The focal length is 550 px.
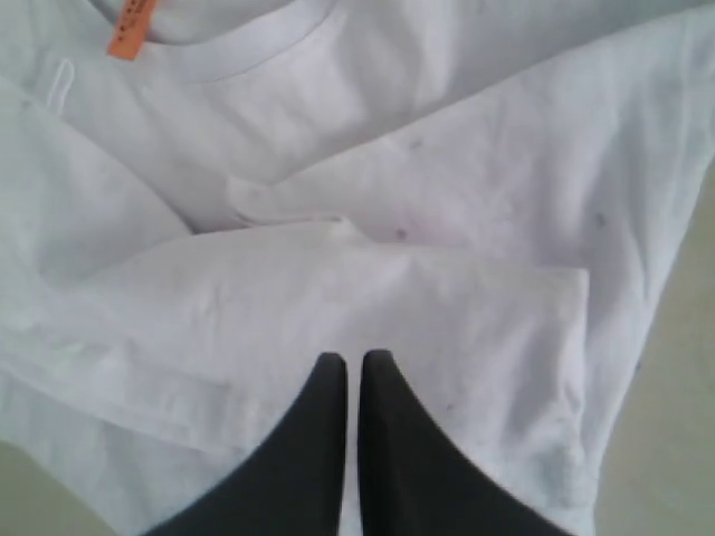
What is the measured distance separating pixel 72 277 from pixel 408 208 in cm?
17.4

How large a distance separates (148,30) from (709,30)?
226 mm

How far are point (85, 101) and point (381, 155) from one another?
163 mm

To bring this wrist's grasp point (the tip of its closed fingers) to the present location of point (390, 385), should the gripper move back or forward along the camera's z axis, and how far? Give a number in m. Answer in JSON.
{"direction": "back", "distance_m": 0.022}

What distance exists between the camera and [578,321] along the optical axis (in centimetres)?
18.2

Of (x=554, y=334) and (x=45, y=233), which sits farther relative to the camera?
(x=45, y=233)

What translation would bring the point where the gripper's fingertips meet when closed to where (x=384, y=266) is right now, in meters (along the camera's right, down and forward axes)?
(0.011, -0.024, 0.085)

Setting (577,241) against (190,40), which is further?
(190,40)

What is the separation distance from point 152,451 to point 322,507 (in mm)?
227

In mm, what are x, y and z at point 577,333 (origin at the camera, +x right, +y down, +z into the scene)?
(73, 29, 182)

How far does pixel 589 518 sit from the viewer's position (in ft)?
0.615

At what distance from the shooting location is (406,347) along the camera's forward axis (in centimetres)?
20.2

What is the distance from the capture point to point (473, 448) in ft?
0.621

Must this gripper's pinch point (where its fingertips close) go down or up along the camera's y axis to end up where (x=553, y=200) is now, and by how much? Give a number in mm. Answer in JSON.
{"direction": "up", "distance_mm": 47}

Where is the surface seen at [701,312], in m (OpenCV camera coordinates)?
(0.113, 0.022, 0.182)

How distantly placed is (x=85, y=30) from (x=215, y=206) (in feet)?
0.384

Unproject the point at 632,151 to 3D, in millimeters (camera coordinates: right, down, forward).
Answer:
(91, -31, 182)

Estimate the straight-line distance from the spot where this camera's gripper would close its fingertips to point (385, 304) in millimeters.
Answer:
87

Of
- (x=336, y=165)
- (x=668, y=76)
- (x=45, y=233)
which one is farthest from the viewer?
(x=45, y=233)

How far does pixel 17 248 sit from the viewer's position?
0.291 metres

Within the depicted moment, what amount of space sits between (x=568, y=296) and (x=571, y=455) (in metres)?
0.052

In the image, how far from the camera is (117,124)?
0.272 m

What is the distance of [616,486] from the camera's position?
0.617 ft

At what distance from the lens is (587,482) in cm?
18.6

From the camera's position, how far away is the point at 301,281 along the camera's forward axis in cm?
21.2

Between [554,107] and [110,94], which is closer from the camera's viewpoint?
[554,107]

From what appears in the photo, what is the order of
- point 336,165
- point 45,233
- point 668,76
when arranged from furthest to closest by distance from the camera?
point 45,233 > point 336,165 > point 668,76
